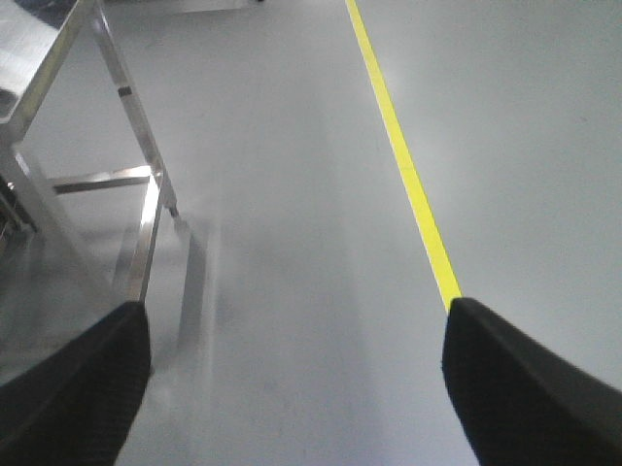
> What's the camera depth reading for the spot at pixel <432, 287>? Spell it out.
One hundred thirty-three centimetres.
> What's the camera depth reading for the spot at pixel <57, 127>? Spell it out.
Two hundred one centimetres.
> What's the camera depth reading for the spot at pixel <521, 319>? Spell it out.
One hundred twenty-four centimetres.
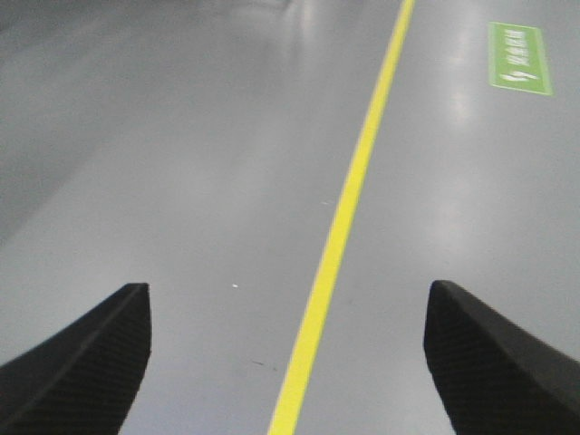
> What's the camera depth reading for the spot at pixel <10, 155>? Spell it out.
One hundred sixty-seven centimetres.
> What's the camera depth reading for the spot at pixel <167, 83>? Spell it out.
Two hundred eight centimetres.
> What's the camera depth reading for the spot at pixel <371, 264>? Spell it out.
One hundred thirty-seven centimetres.
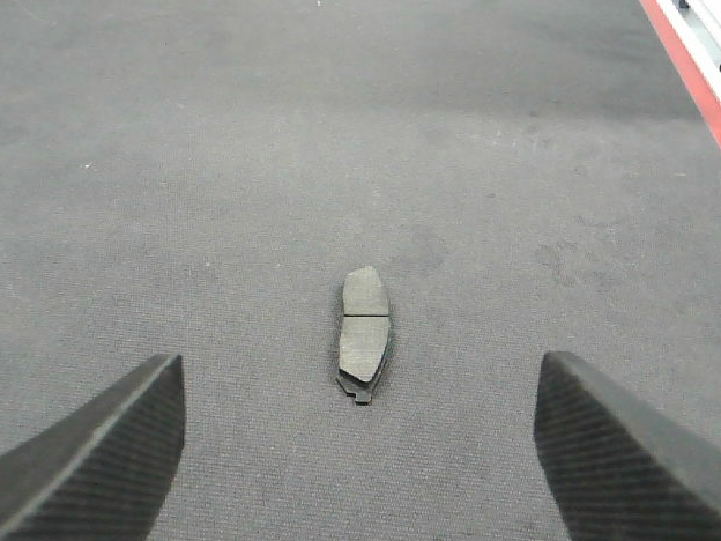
> What's the camera depth reading for the spot at pixel <647, 378>? Spell it out.
Thirty-nine centimetres.
> What's the camera depth reading for the spot at pixel <490, 199>? Spell it out.
Fifty-one centimetres.
> What's the camera depth reading for the spot at pixel <490, 275>? Spell it out.
Forty-five centimetres.
